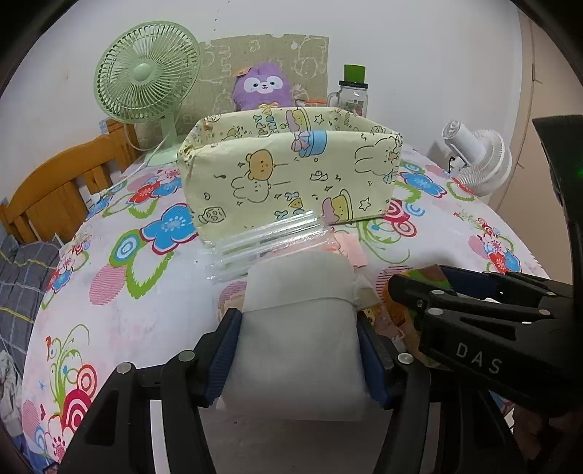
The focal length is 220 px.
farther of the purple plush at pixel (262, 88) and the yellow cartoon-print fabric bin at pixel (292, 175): The purple plush.
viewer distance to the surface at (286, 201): 0.185 metres.
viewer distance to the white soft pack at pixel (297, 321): 0.098 metres.
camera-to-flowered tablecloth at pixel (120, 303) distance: 0.158 metres.
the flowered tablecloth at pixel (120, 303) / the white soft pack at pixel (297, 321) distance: 0.173 metres.
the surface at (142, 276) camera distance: 0.181 metres.
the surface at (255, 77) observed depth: 0.403 metres.
